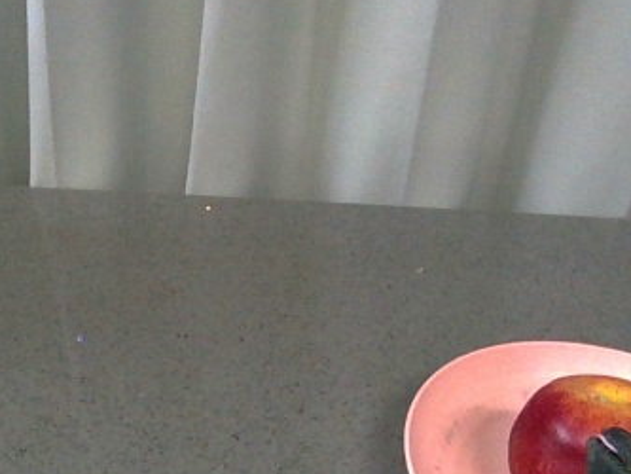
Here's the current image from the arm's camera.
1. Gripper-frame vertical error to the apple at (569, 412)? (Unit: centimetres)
down 16 cm
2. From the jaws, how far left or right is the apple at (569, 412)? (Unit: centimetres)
right 17 cm
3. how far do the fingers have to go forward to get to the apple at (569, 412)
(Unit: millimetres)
208 mm
